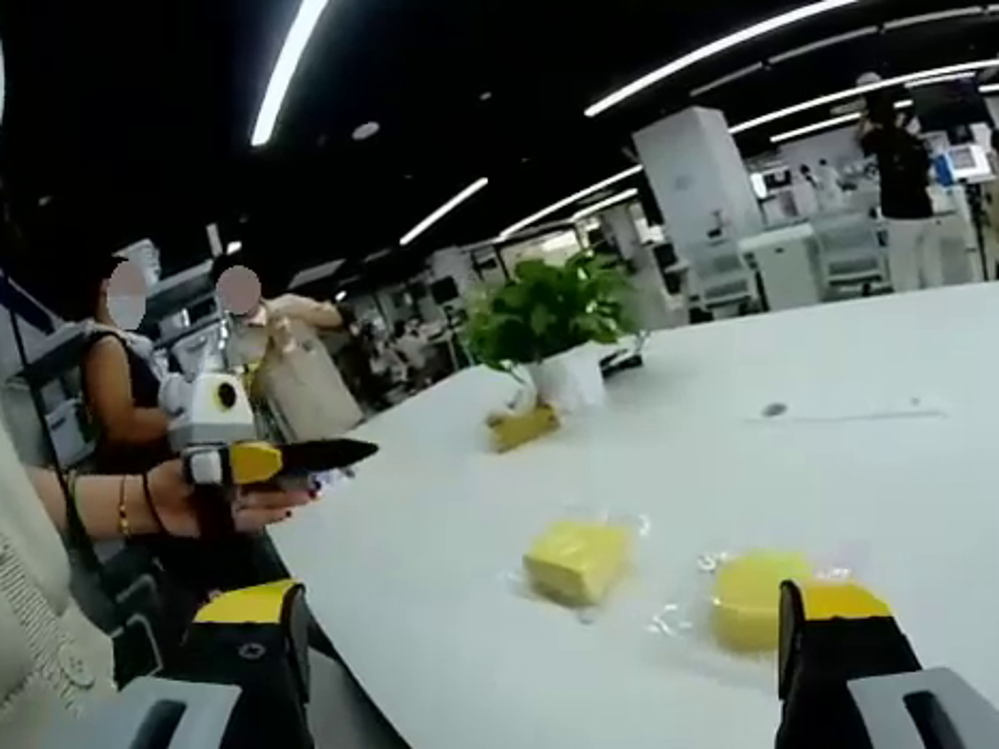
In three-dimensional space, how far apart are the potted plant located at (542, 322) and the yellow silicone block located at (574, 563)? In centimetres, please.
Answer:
about 50.6 centimetres
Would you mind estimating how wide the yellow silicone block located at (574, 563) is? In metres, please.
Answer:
about 0.098 metres
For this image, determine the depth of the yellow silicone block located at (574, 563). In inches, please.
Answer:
about 15.4 inches
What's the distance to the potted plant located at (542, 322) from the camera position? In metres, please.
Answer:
about 0.810 metres
